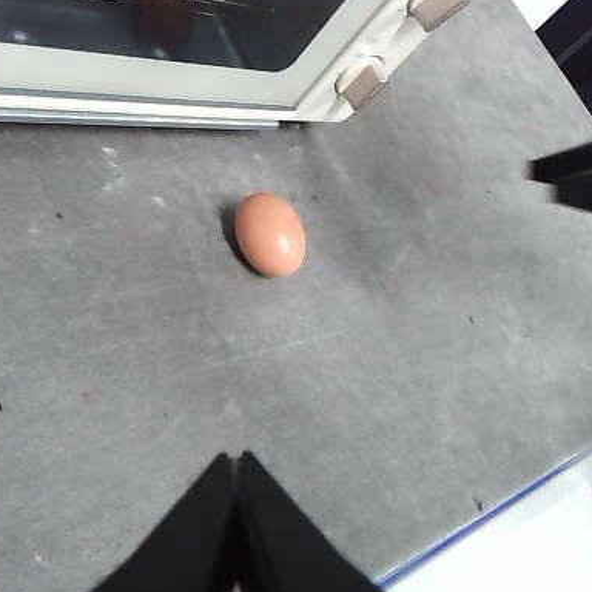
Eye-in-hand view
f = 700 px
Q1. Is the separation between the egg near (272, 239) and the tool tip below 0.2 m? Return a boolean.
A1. false

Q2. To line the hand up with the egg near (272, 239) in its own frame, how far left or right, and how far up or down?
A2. 0.022 m to the right / 0.050 m down

